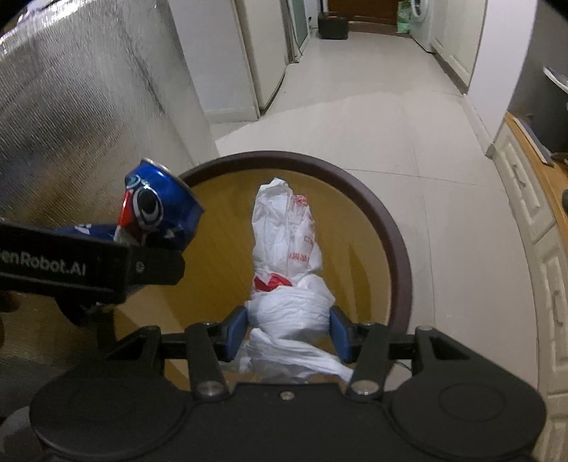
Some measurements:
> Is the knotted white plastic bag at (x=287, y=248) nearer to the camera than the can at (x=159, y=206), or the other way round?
the can
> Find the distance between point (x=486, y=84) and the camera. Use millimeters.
800 mm
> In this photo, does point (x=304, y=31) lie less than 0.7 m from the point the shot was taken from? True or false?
false
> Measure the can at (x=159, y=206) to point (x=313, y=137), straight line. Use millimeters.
1017 mm
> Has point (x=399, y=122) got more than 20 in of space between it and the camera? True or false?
true
